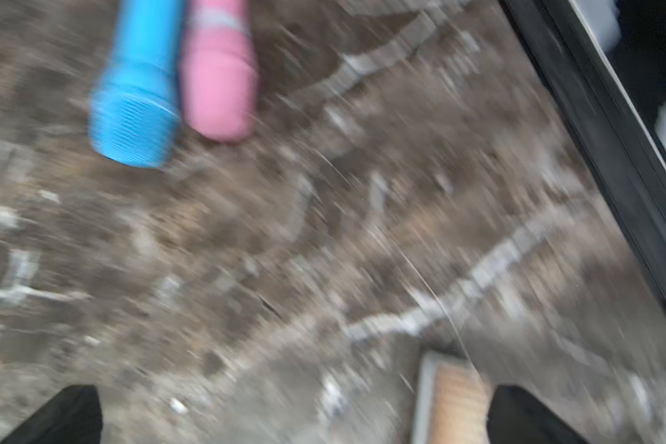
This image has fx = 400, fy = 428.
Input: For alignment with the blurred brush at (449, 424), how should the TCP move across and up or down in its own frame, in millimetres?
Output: In the end effector's frame, pointing the fingers straight at the blurred brush at (449, 424) calls for a shift of 101 millimetres to the right and 159 millimetres down.
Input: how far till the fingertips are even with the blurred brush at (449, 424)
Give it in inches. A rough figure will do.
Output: Still 4 inches.
